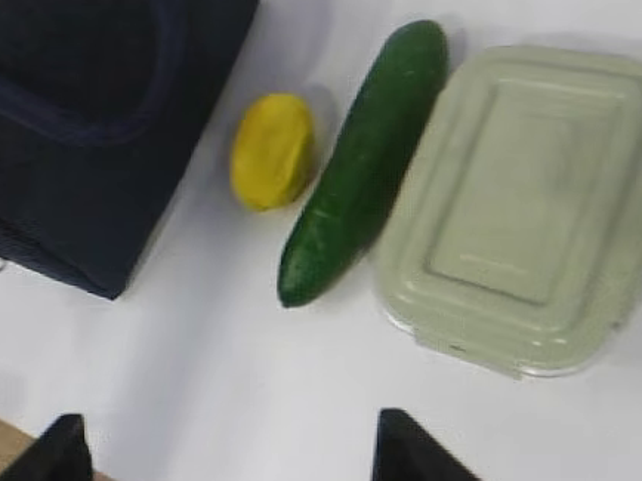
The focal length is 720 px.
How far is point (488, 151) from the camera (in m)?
0.324
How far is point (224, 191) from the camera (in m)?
0.452
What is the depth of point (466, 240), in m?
0.318
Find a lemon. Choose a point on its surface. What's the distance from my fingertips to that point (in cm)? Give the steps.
Where the fingertips would meet: at (225, 461), depth ≈ 12.1 cm
Lemon: at (269, 150), depth ≈ 39.9 cm
Forward = object depth - fingertip depth = 39.9 - 12.1 = 27.8 cm
Right of the fingertips ≈ 2.2 cm
Down from the fingertips ≈ -11.3 cm
Straight-line distance = √(forward² + right² + down²) = √(27.8² + 2.2² + (-11.3)²) = 30.1 cm
